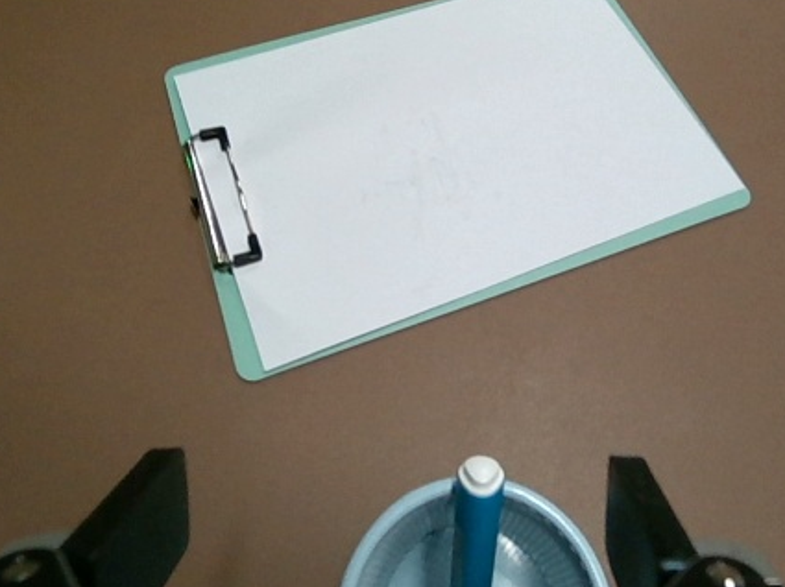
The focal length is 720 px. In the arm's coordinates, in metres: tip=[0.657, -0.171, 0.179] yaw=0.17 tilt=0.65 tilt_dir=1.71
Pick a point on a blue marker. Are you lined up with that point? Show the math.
Blue marker: pixel (475, 551)
Spot straight below the gripper: (414, 527)
Offset right in the image ≈ 0.021 m
Offset up in the image ≈ -0.009 m
Image right, in the arm's axes = (cos(yaw), sin(yaw)) = (cos(0.17), sin(0.17)) = (0.986, 0.169)
Image up, in the arm's axes = (-sin(yaw), cos(yaw)) = (-0.169, 0.986)
Move = offset right · image right + offset up · image up = 0.021 · (0.986, 0.169) + (-0.009) · (-0.169, 0.986) = (0.022, -0.005) m
Goal = tip + move = (0.657, -0.171) + (0.022, -0.005) = (0.679, -0.176) m
Distance to move = √(0.022² + (-0.005)²) = 0.023 m
Lined up (within 0.02 m)? 0.023 ≥ 0.02, so no
